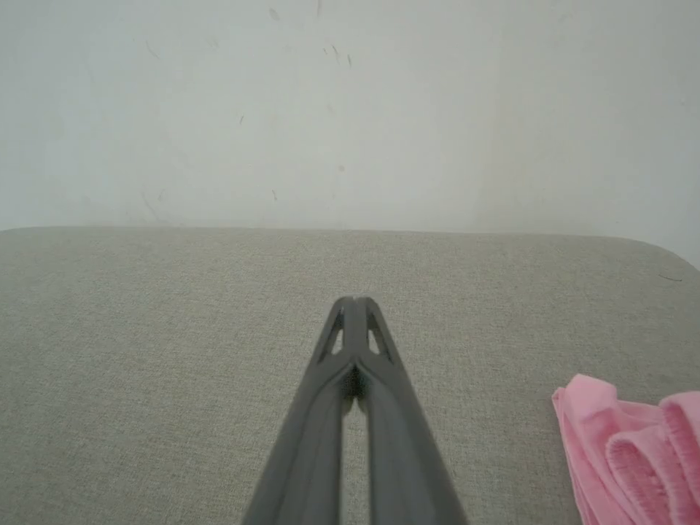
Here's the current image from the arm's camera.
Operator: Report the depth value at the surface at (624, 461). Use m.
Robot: Looks like 0.176 m.
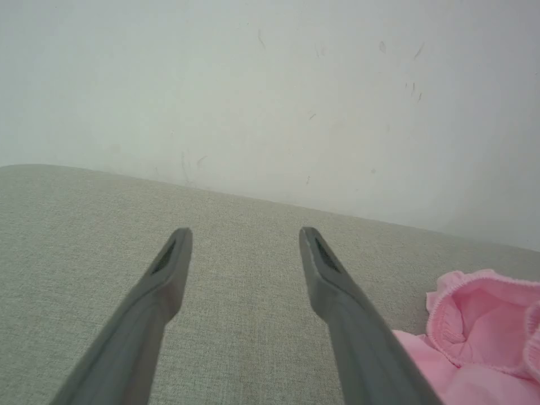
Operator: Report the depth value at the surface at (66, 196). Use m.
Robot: Looks like 0.348 m.
